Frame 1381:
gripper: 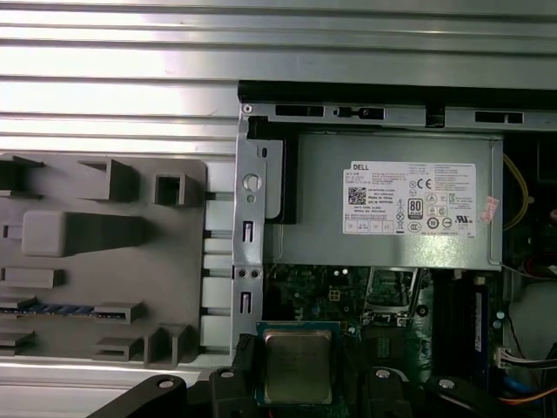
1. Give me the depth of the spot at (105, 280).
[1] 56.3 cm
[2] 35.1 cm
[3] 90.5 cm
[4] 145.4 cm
2
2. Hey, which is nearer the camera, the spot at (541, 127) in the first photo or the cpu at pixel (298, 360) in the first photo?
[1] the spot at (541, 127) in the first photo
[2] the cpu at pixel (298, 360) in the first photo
2
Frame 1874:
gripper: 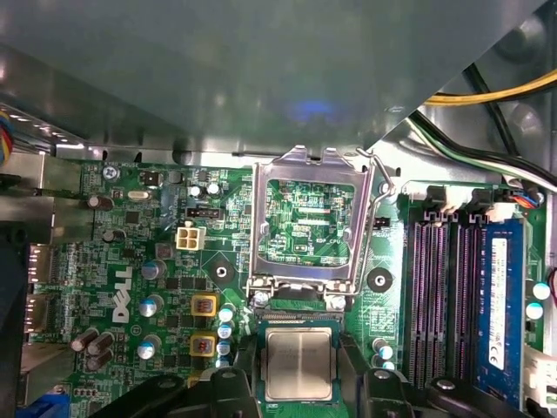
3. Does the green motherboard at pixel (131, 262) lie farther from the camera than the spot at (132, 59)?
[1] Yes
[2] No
1
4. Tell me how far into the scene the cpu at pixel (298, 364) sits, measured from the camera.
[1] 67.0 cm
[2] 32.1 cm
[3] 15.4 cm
3
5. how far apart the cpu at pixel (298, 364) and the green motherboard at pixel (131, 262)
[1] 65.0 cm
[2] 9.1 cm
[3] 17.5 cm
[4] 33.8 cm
2
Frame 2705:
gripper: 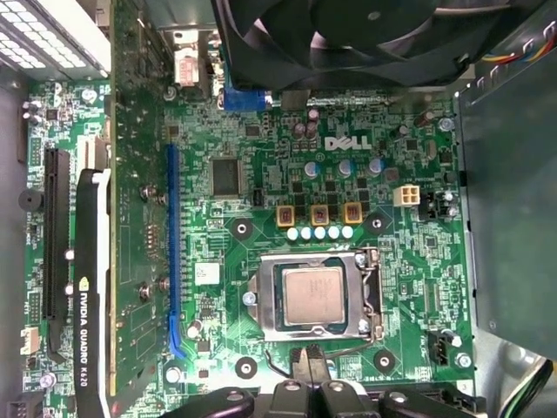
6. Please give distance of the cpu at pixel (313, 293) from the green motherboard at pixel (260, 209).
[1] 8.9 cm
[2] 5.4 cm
2
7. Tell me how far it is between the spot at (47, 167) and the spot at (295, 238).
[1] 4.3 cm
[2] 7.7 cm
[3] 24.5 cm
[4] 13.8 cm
4
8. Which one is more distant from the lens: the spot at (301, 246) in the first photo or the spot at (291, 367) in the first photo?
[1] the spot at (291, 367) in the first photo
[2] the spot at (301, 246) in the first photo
2
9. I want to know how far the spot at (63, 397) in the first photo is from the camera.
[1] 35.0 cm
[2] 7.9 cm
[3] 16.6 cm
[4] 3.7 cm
1
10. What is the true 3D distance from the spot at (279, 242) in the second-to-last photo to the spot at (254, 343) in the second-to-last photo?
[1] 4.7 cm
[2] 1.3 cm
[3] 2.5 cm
1
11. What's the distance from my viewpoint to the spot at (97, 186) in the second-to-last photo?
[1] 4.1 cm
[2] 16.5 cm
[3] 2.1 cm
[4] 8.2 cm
2
